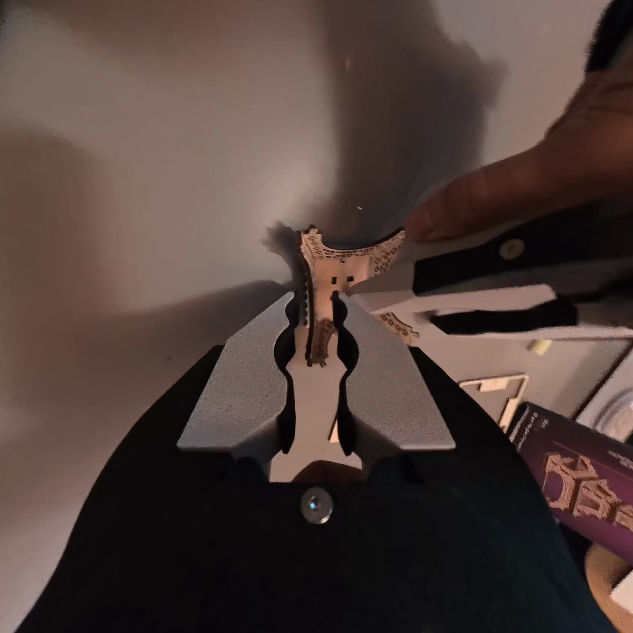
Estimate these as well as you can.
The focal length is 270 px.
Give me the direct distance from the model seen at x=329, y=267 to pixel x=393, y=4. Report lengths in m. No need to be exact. 0.12 metres
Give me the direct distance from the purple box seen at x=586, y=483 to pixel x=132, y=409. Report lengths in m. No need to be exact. 0.38 metres
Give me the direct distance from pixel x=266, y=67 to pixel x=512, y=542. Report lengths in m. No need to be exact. 0.17 metres
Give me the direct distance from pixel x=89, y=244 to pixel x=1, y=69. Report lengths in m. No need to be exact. 0.06 metres
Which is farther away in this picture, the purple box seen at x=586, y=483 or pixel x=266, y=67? The purple box seen at x=586, y=483
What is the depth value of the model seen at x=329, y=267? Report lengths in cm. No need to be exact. 15 centimetres
